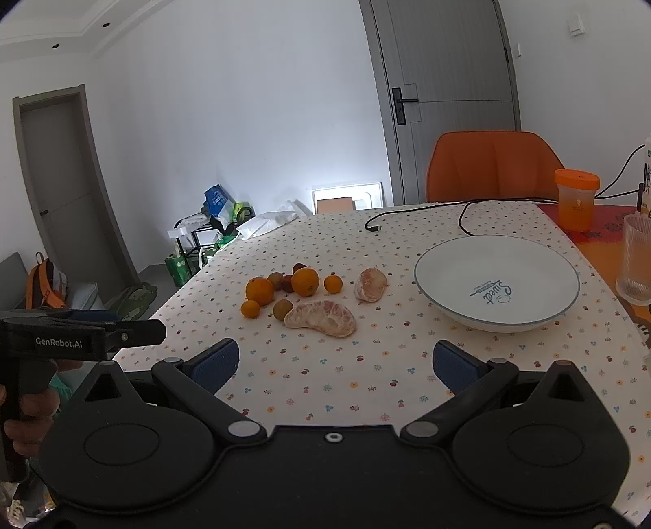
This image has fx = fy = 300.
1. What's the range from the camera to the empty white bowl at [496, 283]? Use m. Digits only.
0.350
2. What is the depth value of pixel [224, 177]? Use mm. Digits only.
2055
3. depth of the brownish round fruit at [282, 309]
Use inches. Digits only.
14.7
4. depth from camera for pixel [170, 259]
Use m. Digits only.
2.177
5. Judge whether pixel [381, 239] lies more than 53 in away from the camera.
No.
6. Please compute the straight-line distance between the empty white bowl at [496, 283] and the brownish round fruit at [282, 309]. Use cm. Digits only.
27.5
